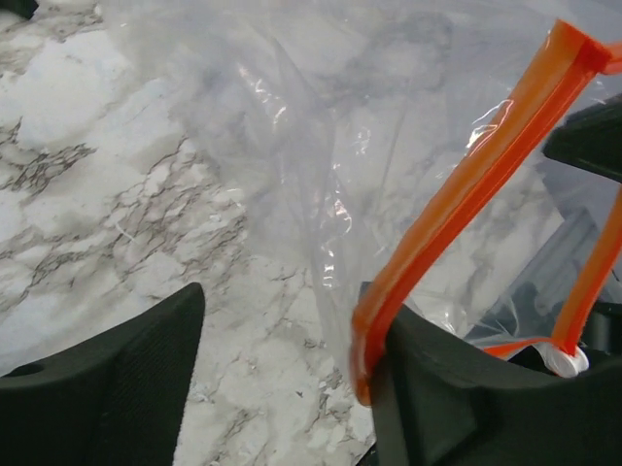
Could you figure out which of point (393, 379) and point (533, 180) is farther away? point (533, 180)
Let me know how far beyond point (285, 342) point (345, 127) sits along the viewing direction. 0.094 meters
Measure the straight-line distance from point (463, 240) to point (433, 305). 0.103 meters
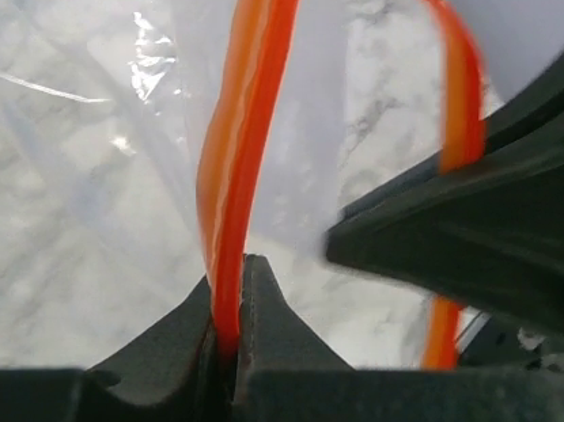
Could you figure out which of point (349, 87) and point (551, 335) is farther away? point (349, 87)
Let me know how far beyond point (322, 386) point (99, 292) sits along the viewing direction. 0.323 meters
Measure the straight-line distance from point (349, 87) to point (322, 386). 0.500 meters
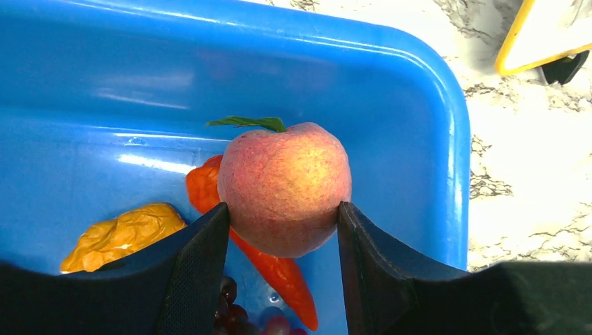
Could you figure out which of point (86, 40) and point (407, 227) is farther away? point (407, 227)
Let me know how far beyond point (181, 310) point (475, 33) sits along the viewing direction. 0.206 meters
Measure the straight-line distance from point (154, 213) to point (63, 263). 0.057 meters
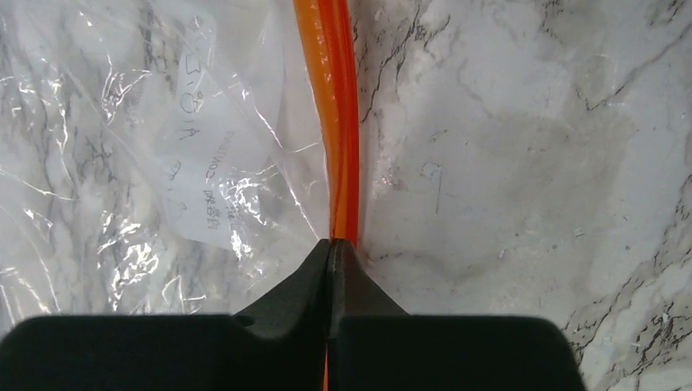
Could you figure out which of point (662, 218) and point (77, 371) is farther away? point (662, 218)
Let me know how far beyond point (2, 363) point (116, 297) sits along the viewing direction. 0.179 meters
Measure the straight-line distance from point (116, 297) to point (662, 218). 0.253 meters
